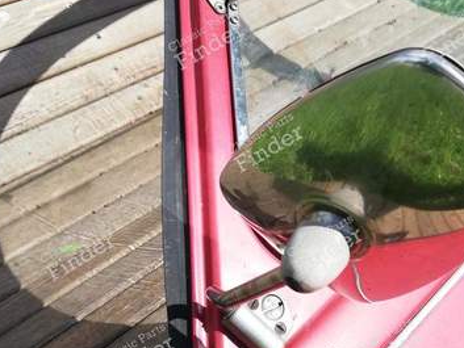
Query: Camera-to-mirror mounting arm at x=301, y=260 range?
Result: 23.3 inches
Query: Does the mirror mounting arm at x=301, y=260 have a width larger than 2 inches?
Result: nope
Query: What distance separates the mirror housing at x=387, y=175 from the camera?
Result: 23.6 inches
